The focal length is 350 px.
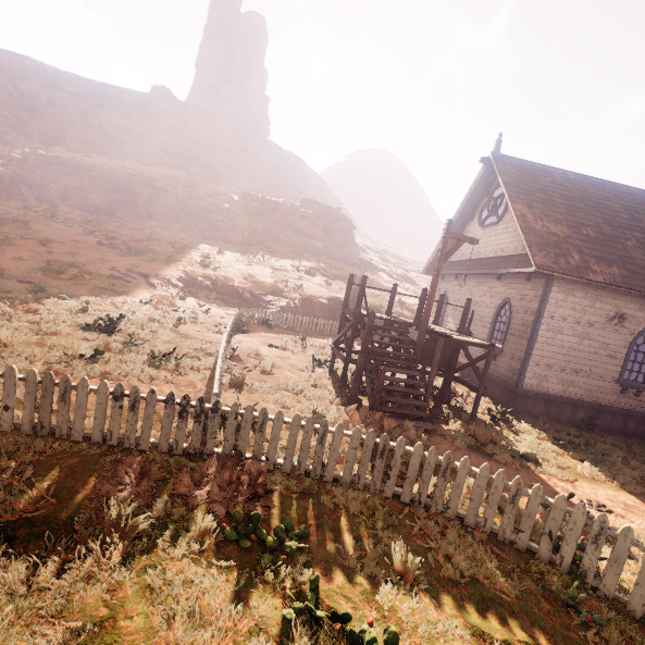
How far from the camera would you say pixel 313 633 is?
319 centimetres

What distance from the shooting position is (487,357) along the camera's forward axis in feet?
32.5

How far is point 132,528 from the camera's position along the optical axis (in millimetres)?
3874

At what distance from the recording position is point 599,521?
14.5 feet

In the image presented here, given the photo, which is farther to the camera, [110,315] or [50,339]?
[110,315]

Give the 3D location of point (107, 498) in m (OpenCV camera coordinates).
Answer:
(-2.77, 2.26, 4.44)

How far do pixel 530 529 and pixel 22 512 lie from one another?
21.4 feet

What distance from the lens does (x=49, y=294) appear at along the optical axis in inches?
631

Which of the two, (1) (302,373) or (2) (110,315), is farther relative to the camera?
(2) (110,315)

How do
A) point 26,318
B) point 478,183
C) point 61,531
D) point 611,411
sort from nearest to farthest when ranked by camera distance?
1. point 61,531
2. point 26,318
3. point 611,411
4. point 478,183

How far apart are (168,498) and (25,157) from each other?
52.3 metres

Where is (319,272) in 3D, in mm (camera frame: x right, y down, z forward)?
(-324, -4792, 33511)

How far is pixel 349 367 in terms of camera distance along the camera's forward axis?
13709mm

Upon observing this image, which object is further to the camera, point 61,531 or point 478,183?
point 478,183

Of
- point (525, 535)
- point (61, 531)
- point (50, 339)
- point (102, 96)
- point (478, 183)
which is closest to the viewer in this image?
point (61, 531)

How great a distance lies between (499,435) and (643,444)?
669 centimetres

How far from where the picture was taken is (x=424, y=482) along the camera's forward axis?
5462 mm

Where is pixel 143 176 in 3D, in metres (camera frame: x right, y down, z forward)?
(-23.04, -18.68, 44.96)

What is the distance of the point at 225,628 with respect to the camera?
10.1 feet

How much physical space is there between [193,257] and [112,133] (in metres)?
41.0

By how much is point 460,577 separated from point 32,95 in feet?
236

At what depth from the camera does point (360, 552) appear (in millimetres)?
4387

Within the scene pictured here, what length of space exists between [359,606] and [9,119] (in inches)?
2596
